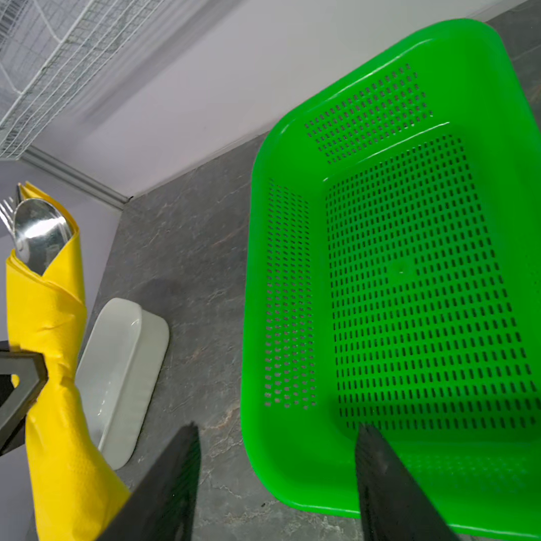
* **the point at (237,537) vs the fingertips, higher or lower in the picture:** Lower
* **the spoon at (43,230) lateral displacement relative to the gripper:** Left by 13.3 centimeters
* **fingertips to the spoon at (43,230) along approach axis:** 12.2 centimeters
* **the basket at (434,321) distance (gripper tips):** 27.3 centimeters
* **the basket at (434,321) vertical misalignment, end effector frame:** Down by 11.3 centimeters
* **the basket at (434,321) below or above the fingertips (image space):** Above
